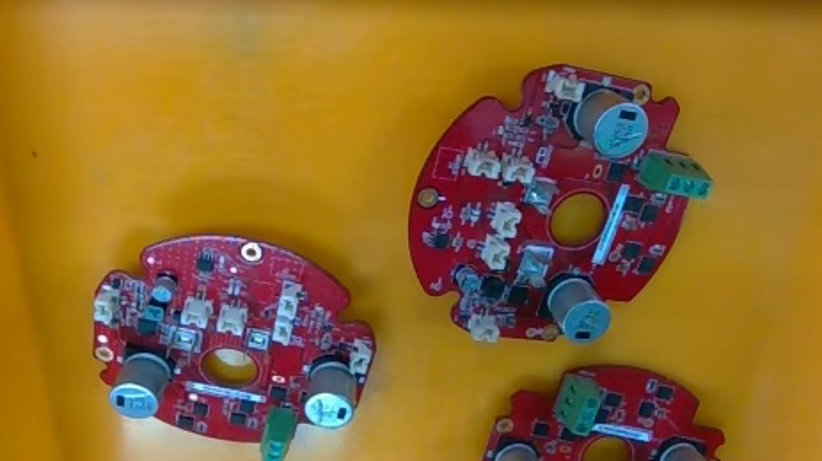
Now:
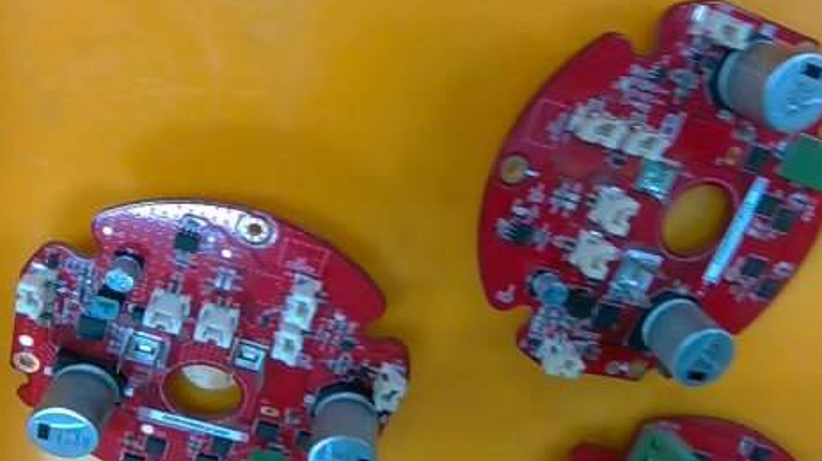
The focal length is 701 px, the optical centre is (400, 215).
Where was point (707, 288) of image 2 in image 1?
[595, 268]
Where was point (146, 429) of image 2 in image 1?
[192, 397]
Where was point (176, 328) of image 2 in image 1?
[204, 324]
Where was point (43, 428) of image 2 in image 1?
[120, 398]
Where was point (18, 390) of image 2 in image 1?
[100, 374]
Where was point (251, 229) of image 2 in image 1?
[248, 252]
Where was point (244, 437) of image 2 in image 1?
[262, 398]
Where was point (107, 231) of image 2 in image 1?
[150, 260]
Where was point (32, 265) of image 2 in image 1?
[102, 287]
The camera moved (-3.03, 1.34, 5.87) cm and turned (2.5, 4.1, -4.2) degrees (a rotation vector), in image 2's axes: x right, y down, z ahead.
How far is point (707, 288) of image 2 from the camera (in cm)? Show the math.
Same point in image 1: (595, 268)
Lens distortion: small
Without the rotation = (595, 268) rotated by (-2.5, -4.1, 4.2) degrees = (537, 310)
Parallax in x = 537 − 707 = -170 px
Pixels from centre = 537 − 400 = 137 px
Depth = (focal length × move right − pixels from centre × move ahead) / parallax = (701 × (-3.03) − 137 × 5.87) / (-170) = (-2124.03 − 804.19) / (-170) = -2928.22 / (-170) = 17.2 cm
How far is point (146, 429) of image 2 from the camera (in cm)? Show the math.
Same point in image 1: (192, 397)
Lens distortion: small
Without the rotation = (192, 397) rotated by (-2.5, -4.1, 4.2) degrees = (119, 417)
Parallax in x = 119 − 146 = -27 px
Pixels from centre = 119 − 400 = -281 px
Depth = (focal length × move right − pixels from centre × move ahead) / parallax = (701 × (-3.03) − (-281) × 5.87) / (-27) = (-2124.03 − (-1649.47)) / (-27) = -474.56 / (-27) = 17.6 cm
